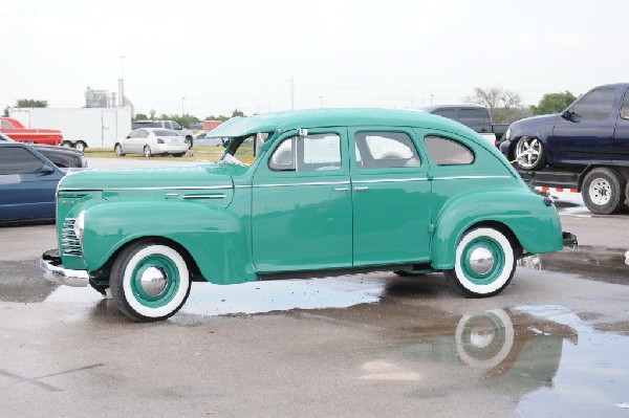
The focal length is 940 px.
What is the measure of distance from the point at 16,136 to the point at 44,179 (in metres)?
24.5

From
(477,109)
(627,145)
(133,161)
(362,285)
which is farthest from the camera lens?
(133,161)

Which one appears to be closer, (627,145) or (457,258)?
(457,258)

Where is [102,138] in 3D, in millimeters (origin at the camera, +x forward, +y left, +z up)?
(56156, 12615, 4174)

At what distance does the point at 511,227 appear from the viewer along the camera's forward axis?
9289 mm

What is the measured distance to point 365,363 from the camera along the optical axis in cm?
688

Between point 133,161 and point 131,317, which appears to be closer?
point 131,317

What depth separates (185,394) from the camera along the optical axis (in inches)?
241

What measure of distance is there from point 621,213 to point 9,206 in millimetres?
10642

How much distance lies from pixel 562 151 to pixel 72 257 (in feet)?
34.9

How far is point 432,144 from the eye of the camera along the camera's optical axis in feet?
30.3

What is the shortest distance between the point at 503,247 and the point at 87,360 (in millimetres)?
4354

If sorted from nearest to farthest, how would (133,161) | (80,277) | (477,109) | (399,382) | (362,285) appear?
(399,382)
(80,277)
(362,285)
(477,109)
(133,161)

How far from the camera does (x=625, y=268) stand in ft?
35.9

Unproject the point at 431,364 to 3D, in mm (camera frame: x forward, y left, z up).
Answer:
(6816, -843, -1119)

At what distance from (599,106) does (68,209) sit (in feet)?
34.8

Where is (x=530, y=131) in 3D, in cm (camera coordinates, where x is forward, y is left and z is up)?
(1705, -391, 140)

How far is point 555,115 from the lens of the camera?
16.8m

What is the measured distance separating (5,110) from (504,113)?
39.6 metres

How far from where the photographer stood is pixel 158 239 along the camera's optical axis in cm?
833

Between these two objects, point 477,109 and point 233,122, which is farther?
point 477,109

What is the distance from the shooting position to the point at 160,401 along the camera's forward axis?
5953 millimetres

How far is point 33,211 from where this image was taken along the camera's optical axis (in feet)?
51.0
